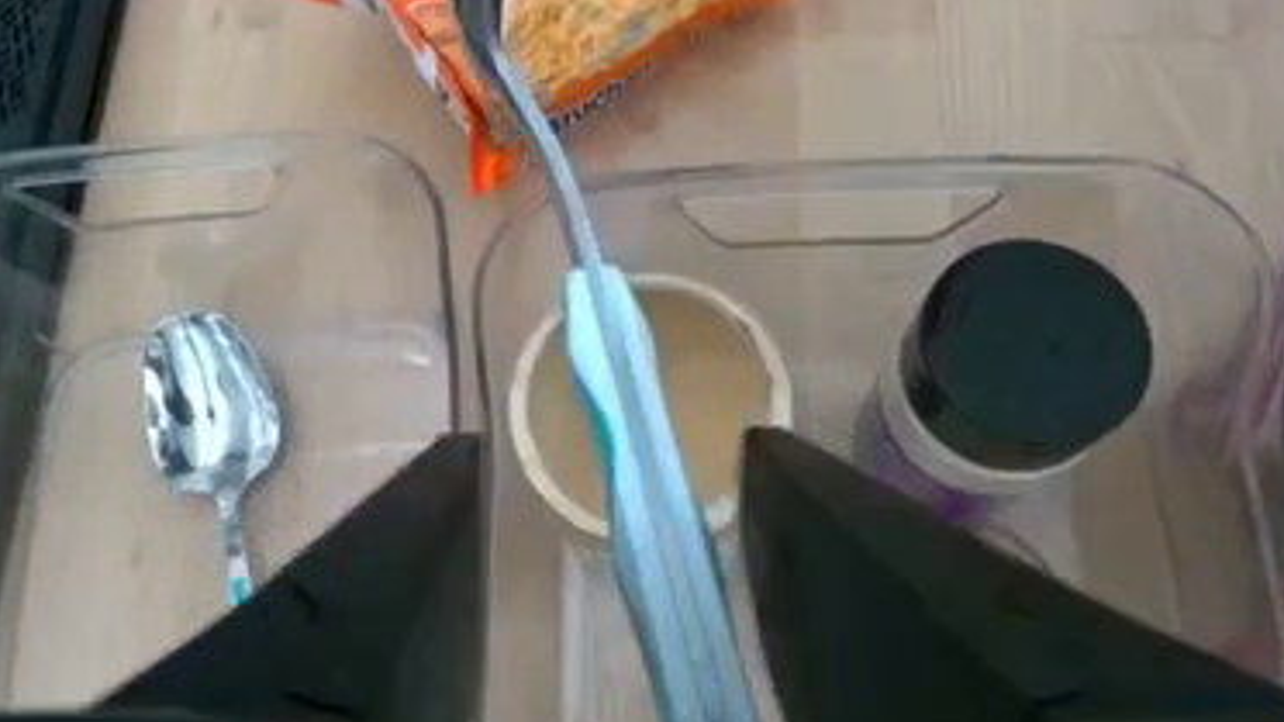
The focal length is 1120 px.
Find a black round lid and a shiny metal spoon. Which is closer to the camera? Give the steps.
Black round lid: pixel (1023, 364), depth ≈ 21.9 cm
Shiny metal spoon: pixel (208, 392), depth ≈ 34.0 cm
Comparison: 21.9 < 34.0
Closer: black round lid
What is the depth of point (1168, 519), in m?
0.308
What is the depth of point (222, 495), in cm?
34.4
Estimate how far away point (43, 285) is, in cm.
38.2
